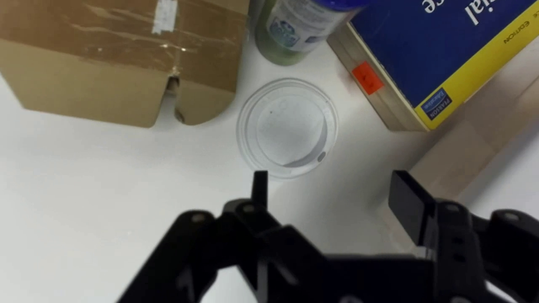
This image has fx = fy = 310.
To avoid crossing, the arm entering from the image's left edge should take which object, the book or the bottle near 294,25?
the bottle
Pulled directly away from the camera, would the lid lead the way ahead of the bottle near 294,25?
yes
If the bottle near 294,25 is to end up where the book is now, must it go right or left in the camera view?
right
